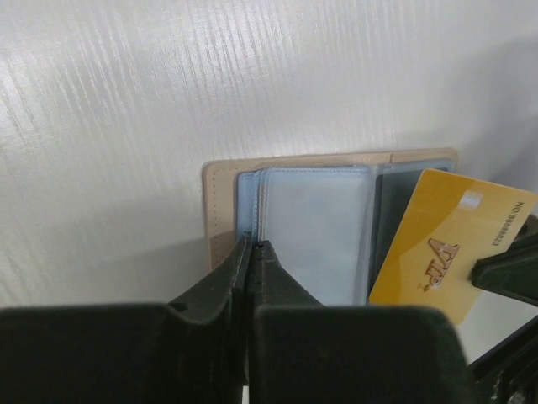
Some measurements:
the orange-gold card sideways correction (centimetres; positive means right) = 10.1
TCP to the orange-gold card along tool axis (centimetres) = 1.8
